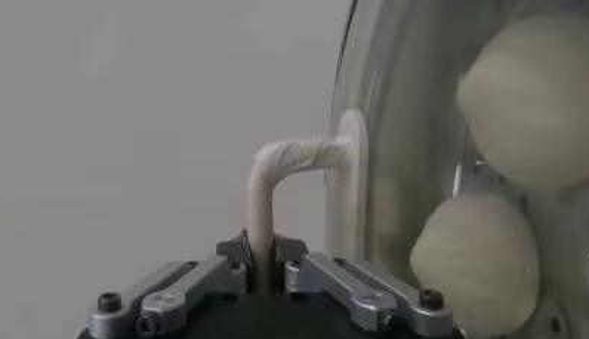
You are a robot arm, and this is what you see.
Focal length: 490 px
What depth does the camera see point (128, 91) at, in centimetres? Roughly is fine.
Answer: Point (128, 91) appears at a camera distance of 48 centimetres.
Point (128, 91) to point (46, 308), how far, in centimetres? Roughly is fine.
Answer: The actual distance between point (128, 91) and point (46, 308) is close to 23 centimetres.
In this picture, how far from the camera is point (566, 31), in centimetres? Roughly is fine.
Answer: Looking through the camera, point (566, 31) is about 24 centimetres away.
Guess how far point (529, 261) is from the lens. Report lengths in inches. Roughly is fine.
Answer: Point (529, 261) has a depth from the camera of 10 inches.
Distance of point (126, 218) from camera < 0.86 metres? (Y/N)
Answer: Y.
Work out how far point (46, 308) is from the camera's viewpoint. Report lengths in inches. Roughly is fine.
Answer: The distance between the lens and point (46, 308) is 18 inches.
